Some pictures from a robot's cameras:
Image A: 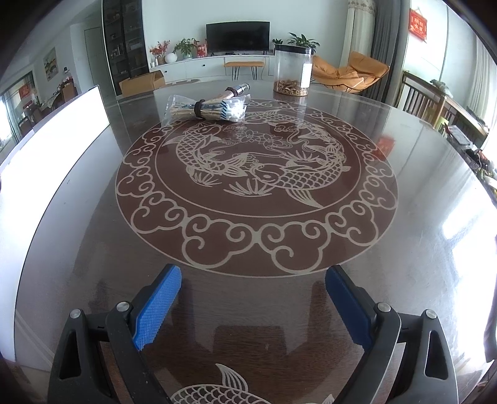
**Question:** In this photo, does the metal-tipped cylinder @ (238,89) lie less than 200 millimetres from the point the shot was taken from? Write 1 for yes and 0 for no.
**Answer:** 0

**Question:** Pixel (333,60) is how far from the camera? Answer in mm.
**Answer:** 1933

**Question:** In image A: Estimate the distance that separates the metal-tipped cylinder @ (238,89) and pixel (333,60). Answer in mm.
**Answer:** 2823

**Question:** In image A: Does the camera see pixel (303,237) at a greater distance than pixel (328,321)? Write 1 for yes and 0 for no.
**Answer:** 1

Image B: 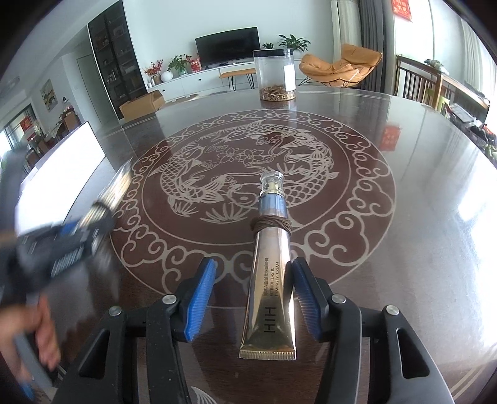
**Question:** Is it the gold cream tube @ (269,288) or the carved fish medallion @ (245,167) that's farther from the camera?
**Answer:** carved fish medallion

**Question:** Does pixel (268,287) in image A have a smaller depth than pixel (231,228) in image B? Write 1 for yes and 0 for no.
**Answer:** 1

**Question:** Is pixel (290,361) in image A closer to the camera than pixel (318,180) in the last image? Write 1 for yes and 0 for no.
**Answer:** 1

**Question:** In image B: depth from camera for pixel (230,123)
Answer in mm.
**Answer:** 307

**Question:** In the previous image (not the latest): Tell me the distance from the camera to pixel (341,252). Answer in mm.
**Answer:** 136

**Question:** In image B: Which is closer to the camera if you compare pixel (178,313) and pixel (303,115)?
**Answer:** pixel (178,313)

